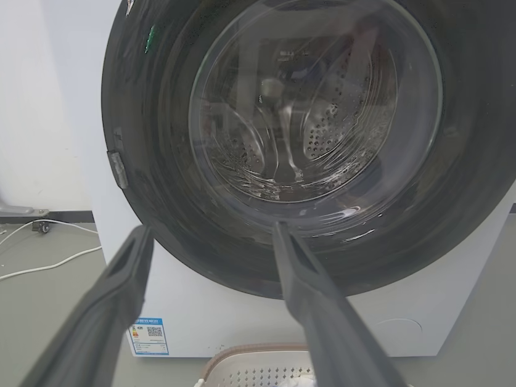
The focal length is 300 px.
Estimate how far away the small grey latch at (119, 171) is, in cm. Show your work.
Actual size ≈ 4.6 cm
Endpoints: (112, 151), (125, 188)
Size in the image = √((125 - 112)² + (188 - 151)²) = 39 px
Distance = focal length × actual size / size in the image = 300 × 4.6 / 39 = 35.4 cm
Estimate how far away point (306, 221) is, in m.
0.45
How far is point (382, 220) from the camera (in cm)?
40.6
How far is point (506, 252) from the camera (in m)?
0.88
